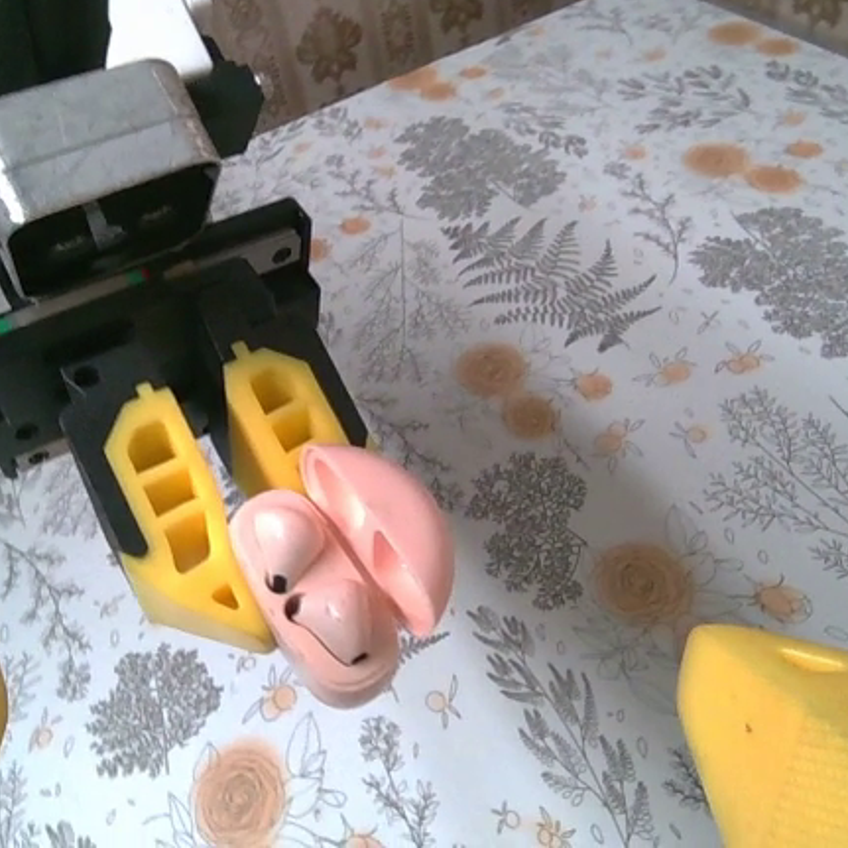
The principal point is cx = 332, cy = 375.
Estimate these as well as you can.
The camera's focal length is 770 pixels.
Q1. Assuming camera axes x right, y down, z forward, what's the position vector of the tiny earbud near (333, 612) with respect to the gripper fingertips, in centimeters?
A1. (-0.1, 1.1, 5.7)

